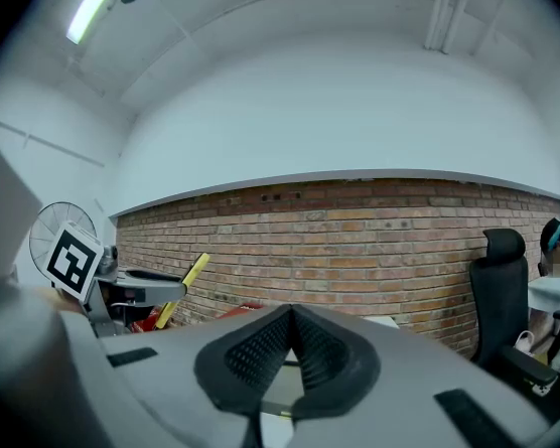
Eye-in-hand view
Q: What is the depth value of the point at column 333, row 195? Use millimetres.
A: 706 millimetres
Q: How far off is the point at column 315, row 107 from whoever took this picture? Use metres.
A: 0.663 metres
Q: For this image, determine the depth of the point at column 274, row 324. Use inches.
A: 3.3 inches
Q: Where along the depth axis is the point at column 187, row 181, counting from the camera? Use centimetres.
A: 85.9 centimetres
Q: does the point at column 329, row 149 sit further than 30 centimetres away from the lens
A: Yes
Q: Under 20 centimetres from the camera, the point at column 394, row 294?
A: No
